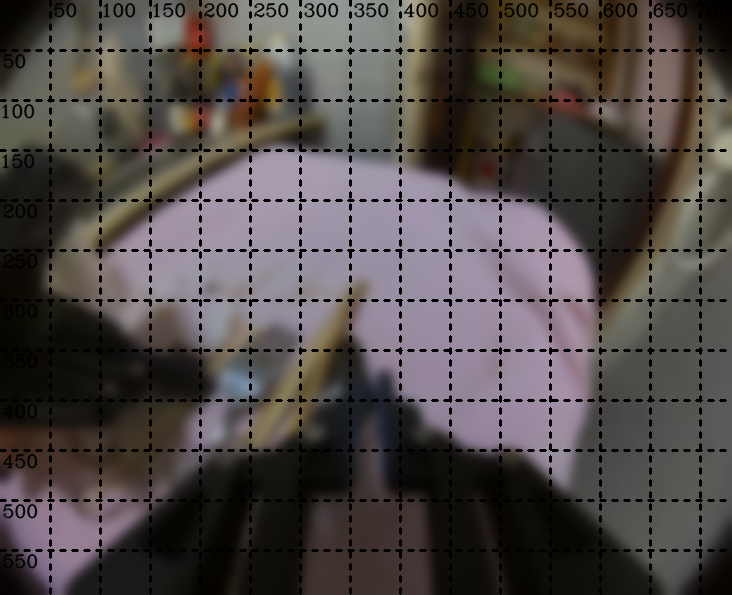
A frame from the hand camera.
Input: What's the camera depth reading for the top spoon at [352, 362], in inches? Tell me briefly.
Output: About 5.1 in.
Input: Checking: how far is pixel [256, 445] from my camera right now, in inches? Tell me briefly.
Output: 4.8 in, roughly.
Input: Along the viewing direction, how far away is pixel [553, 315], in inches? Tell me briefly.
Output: 6.5 in from the camera.
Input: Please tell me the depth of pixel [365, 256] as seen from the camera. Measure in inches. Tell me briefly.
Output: The camera is 8.5 in from pixel [365, 256].
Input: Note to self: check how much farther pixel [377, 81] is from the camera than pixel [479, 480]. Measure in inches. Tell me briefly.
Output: Close to 17.5 in.
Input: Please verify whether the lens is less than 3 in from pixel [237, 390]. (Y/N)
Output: N.
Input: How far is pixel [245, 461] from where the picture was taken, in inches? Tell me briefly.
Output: Around 2.7 in.
